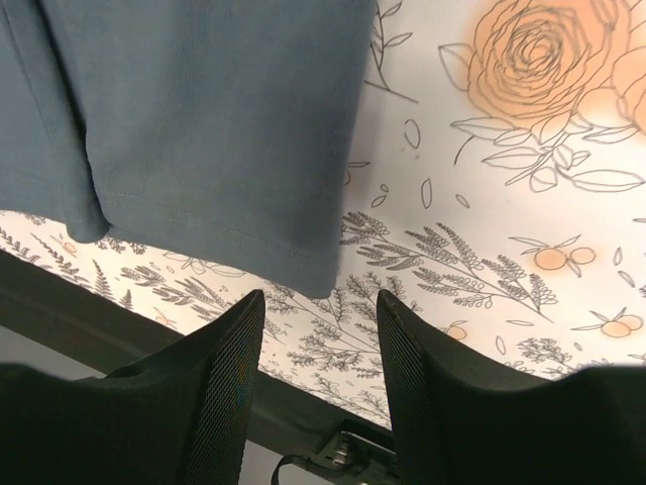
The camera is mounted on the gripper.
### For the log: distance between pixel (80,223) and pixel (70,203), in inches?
Measured in 3D, the distance from pixel (80,223) to pixel (70,203) is 0.5 inches.

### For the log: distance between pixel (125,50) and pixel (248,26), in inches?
Measured in 3D, the distance from pixel (125,50) to pixel (248,26) is 2.1 inches.

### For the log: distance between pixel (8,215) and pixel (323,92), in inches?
Measured in 3D, the distance from pixel (8,215) to pixel (323,92) is 8.8 inches.

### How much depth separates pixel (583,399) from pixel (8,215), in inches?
The camera's distance to pixel (8,215) is greater than its distance to pixel (583,399) by 8.1 inches.

